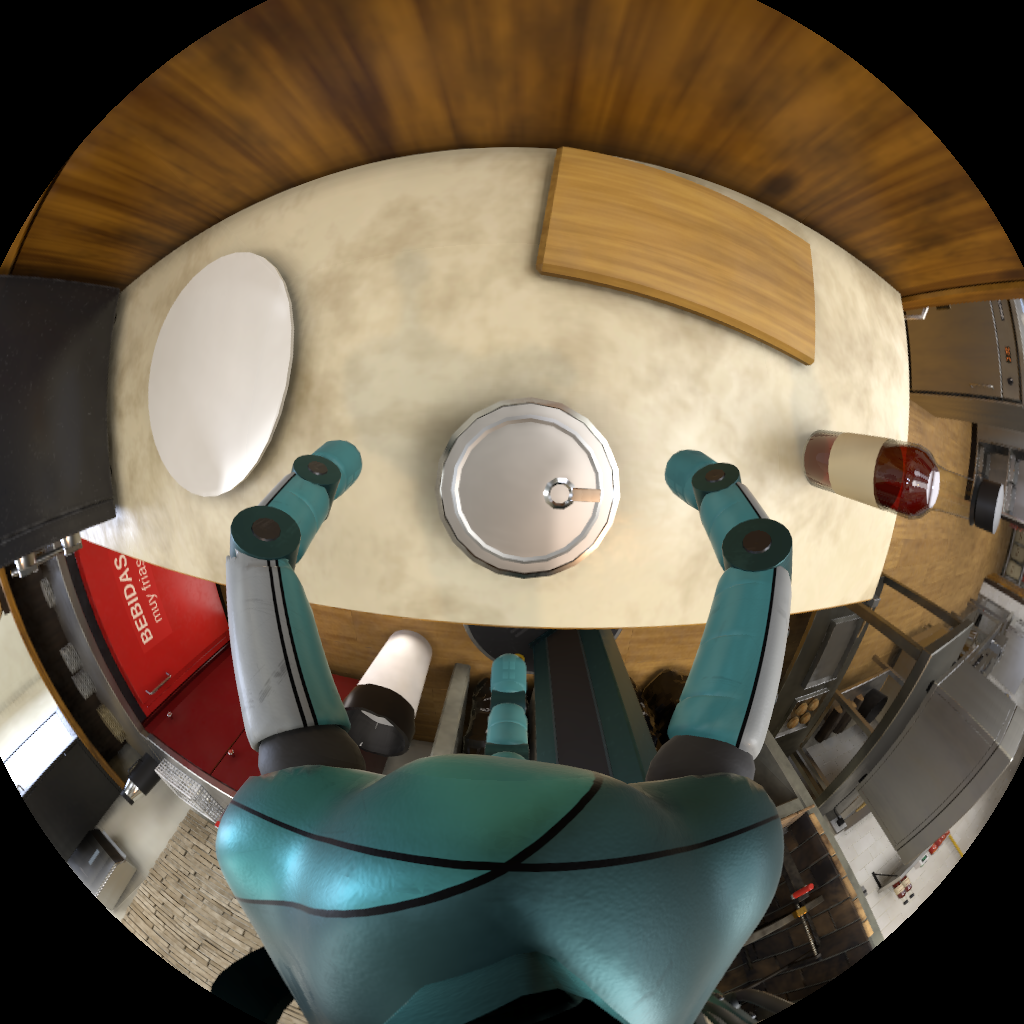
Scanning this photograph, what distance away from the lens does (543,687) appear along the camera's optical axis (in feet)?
2.684

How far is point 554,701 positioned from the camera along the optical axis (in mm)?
740

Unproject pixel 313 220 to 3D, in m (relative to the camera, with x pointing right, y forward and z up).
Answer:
(-0.182, 0.193, 0.267)

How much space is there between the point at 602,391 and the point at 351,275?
0.737 feet

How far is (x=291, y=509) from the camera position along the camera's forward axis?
7.6cm

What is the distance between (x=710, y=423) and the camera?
0.235m

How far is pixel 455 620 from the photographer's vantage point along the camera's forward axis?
28.5 centimetres

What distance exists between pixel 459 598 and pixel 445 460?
13.1cm

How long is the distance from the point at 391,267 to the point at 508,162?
14.1 cm

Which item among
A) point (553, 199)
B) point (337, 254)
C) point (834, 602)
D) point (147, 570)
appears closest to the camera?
point (553, 199)

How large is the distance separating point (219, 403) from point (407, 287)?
8.22 inches

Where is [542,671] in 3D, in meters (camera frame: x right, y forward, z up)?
(0.085, 0.882, -0.445)

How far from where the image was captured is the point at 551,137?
0.162 meters

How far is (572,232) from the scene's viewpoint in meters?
0.187

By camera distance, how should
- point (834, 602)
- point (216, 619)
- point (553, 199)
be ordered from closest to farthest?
point (553, 199)
point (834, 602)
point (216, 619)

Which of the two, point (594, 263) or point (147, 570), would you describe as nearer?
point (594, 263)

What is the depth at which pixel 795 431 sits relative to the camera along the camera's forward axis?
0.231 meters

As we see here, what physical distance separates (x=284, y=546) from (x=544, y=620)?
245 millimetres

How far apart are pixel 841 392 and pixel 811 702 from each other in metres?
2.027

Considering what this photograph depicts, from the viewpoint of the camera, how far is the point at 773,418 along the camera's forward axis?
0.754 feet

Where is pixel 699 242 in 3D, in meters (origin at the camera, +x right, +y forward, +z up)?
(0.148, 0.181, 0.212)

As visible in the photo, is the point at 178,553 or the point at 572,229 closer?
the point at 572,229

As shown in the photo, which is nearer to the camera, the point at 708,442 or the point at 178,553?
the point at 708,442
